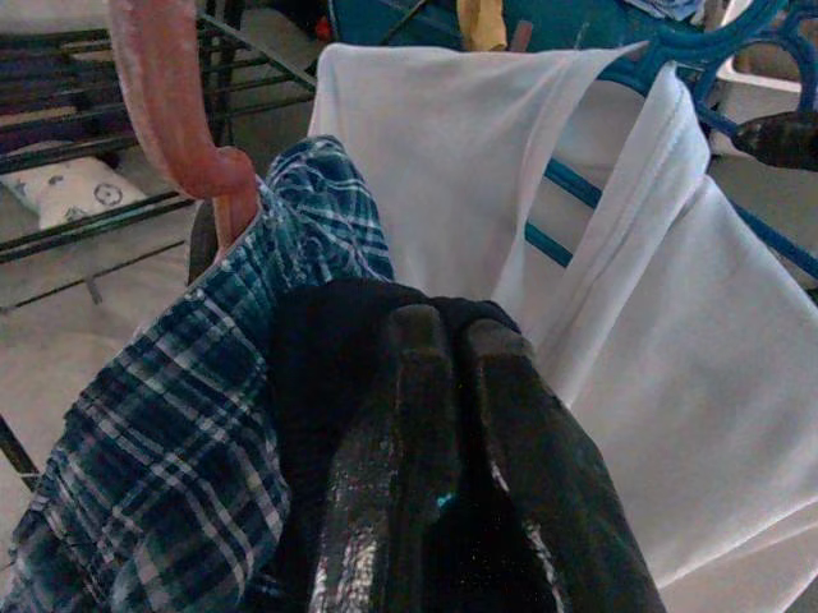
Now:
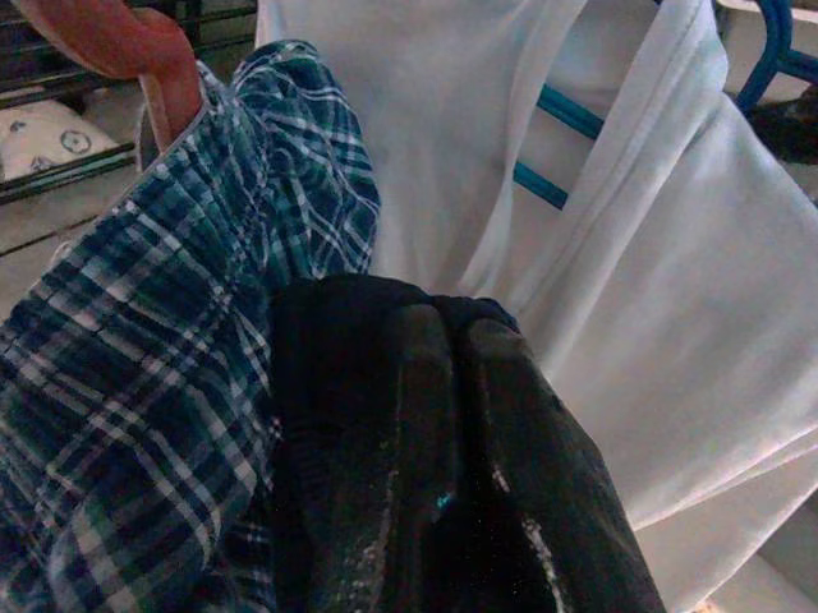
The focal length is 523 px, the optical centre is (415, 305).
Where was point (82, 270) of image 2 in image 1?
[157, 343]
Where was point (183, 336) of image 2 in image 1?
[230, 399]
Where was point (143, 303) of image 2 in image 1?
[202, 371]
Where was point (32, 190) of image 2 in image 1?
[64, 239]
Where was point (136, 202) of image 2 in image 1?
[204, 290]
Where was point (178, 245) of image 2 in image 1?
[232, 324]
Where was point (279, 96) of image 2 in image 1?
[310, 189]
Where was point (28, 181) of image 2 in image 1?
[61, 231]
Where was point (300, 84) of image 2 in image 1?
[328, 177]
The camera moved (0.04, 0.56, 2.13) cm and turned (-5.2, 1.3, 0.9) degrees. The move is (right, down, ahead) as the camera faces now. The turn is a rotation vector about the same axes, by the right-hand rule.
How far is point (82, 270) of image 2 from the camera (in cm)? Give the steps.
Same point in image 1: (157, 343)
Lens distortion: small
With the camera's turn undone = (157, 343) rotated by (5.2, -1.3, -0.9) degrees = (143, 300)
Shift in x = 143 - 82 = 61 px
Pixels from centre = 143 - 415 = -272 px
Depth = (focal length * move right - pixels from centre * move ahead) / shift = (523 * 0.04 - (-272) * 2.13) / 61 = (20.92 - (-579.36)) / 61 = 600.28 / 61 = 9.8 cm
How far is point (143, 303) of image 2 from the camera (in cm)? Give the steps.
Same point in image 1: (202, 371)
Lens distortion: small
With the camera's turn undone = (202, 371) rotated by (5.2, -1.3, -0.9) degrees = (190, 327)
Shift in x = 190 - 143 = 47 px
Pixels from centre = 190 - 415 = -225 px
Depth = (focal length * move right - pixels from centre * move ahead) / shift = (523 * 0.04 - (-225) * 2.13) / 47 = (20.92 - (-479.25)) / 47 = 500.17 / 47 = 10.6 cm
